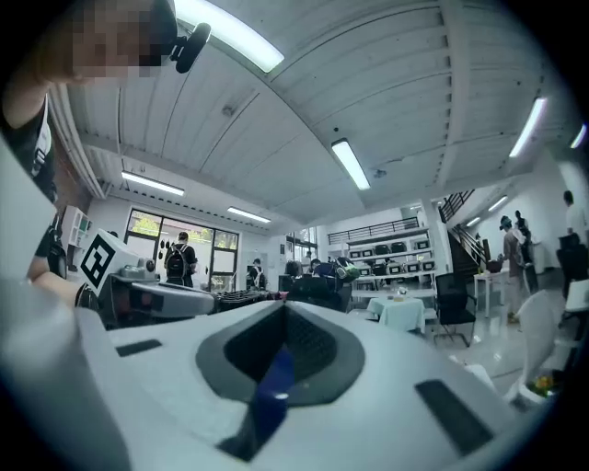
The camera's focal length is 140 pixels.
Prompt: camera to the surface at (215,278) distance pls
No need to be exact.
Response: Roughly 416 centimetres

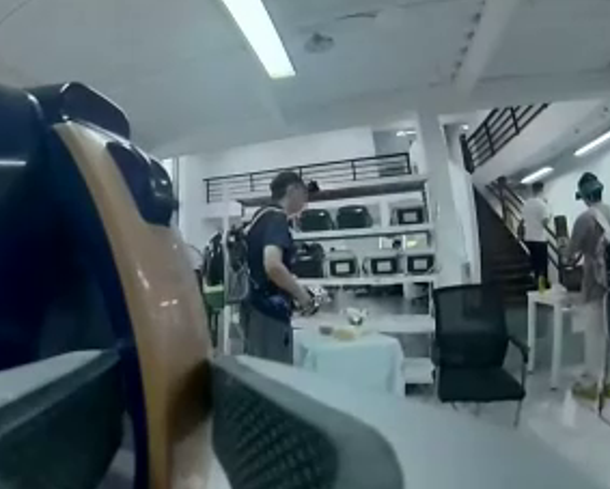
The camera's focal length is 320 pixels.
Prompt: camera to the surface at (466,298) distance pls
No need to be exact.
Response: Roughly 228 centimetres

